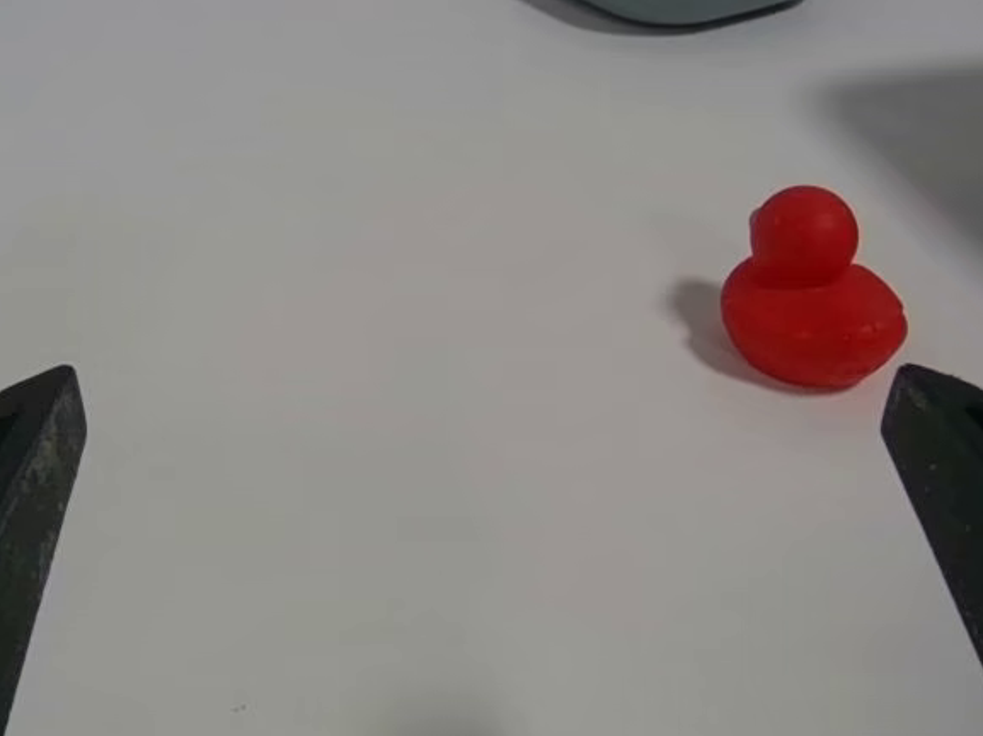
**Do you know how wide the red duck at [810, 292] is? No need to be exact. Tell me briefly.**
The red duck at [810, 292] measures 39 mm across.

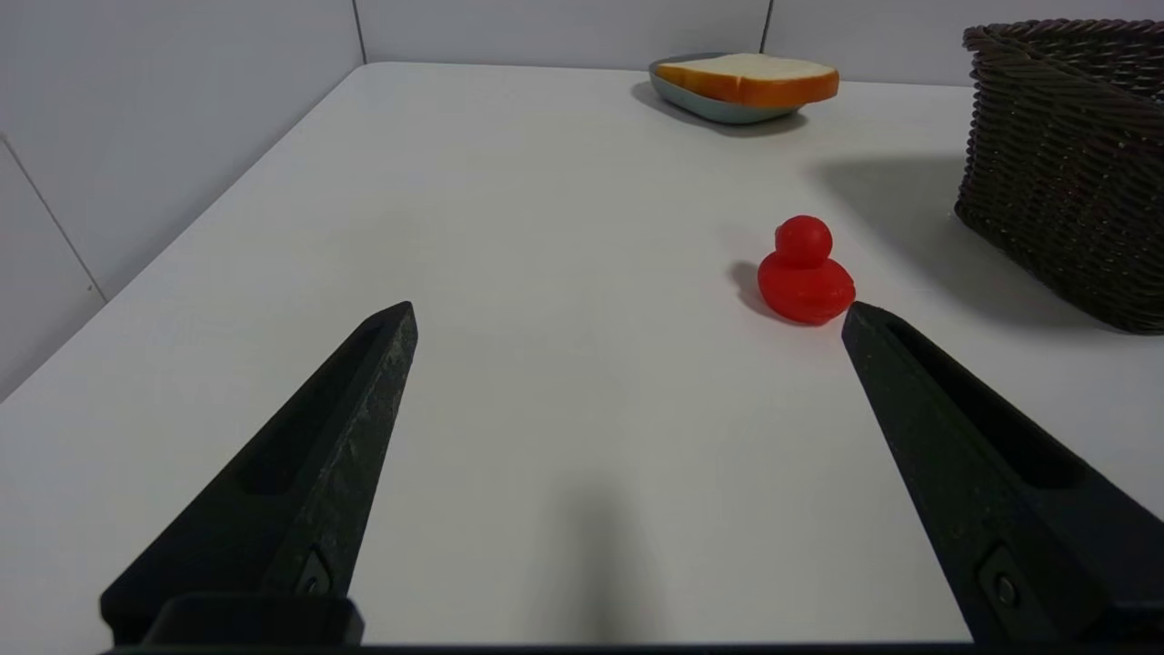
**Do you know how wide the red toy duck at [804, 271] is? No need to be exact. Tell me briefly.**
The red toy duck at [804, 271] measures 40 mm across.

